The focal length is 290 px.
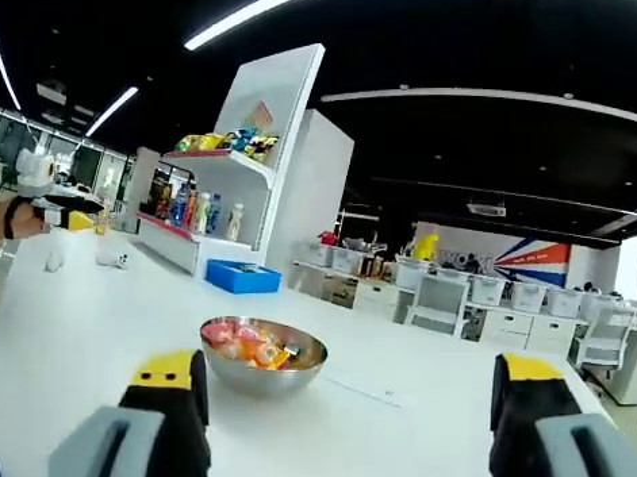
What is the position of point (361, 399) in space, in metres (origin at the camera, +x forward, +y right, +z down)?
(0.439, 0.067, 0.283)

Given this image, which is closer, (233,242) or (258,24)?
(233,242)

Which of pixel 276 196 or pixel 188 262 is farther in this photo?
pixel 276 196

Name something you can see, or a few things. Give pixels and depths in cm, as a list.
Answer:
- blue bin (242, 279): 102.8 cm
- bowl (261, 357): 39.0 cm
- black ceiling (520, 43): 148.0 cm

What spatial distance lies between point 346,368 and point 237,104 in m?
1.668

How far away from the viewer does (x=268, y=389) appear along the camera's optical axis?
0.339 m

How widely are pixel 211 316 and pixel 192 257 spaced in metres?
0.452

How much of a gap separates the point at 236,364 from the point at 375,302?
2260mm

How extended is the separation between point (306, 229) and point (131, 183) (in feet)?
18.954

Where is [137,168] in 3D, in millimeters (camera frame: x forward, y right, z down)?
(6332, -4901, -1744)

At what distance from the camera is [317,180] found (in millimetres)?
3477

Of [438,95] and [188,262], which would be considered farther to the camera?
[438,95]

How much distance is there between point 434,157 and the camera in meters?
4.044

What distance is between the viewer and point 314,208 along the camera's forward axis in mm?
3526

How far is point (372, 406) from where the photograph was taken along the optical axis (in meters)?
0.415

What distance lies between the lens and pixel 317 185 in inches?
137.59

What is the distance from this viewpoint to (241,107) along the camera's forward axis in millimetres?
1607

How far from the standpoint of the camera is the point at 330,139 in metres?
3.556
